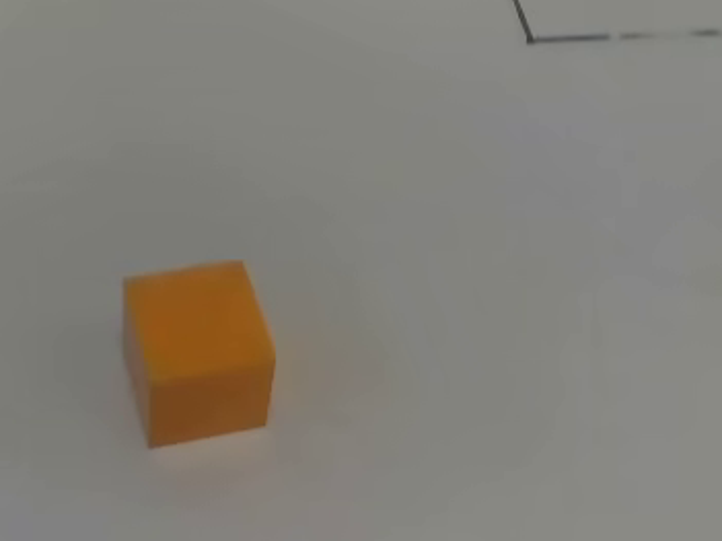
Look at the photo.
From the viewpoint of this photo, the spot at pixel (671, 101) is 17 inches away.
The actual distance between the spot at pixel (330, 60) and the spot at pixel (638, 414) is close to 6 inches.
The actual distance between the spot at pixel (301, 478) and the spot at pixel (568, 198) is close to 5 inches.
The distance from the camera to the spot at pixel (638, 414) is 14 inches.
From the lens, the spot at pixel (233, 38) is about 17 inches away.
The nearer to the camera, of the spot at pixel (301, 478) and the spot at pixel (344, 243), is the spot at pixel (301, 478).
